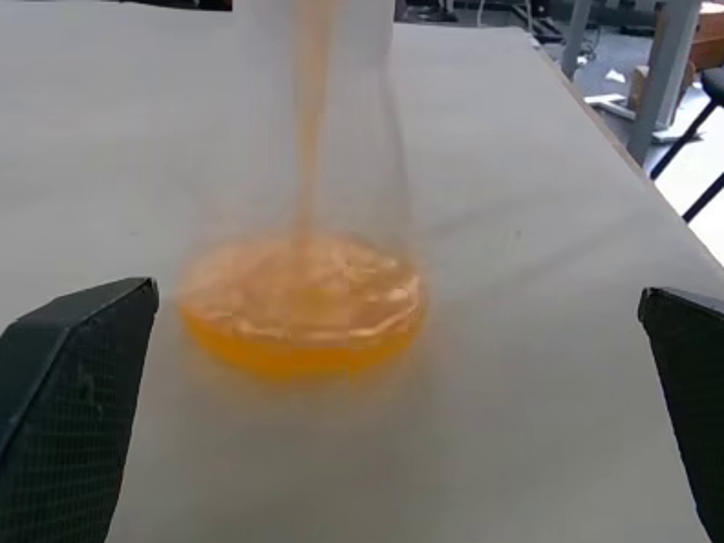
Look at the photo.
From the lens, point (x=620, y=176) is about 0.423 m away.
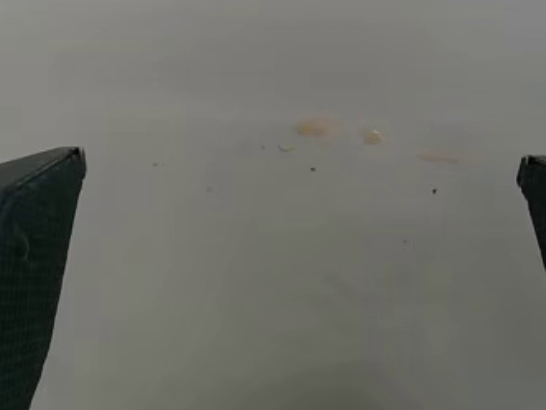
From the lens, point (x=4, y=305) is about 0.071 m away.
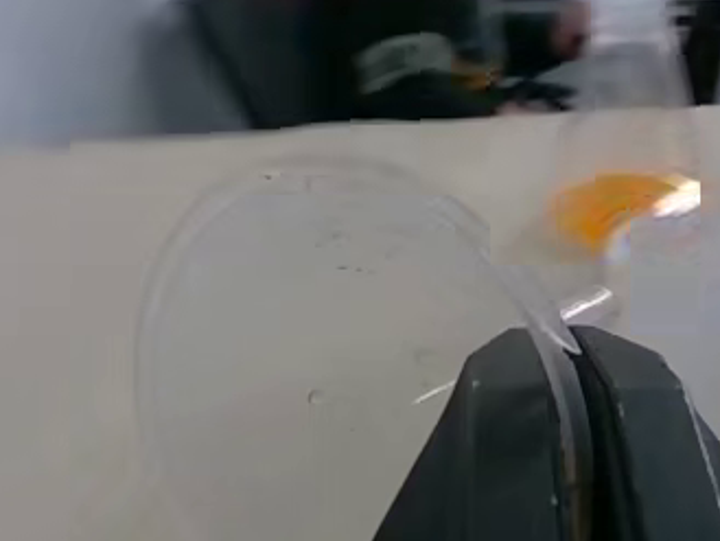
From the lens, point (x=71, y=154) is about 0.836 m away.
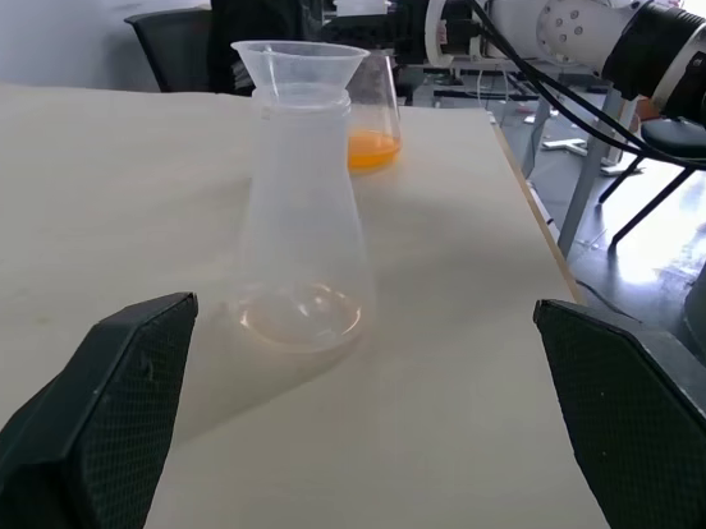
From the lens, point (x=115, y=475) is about 0.062 m away.
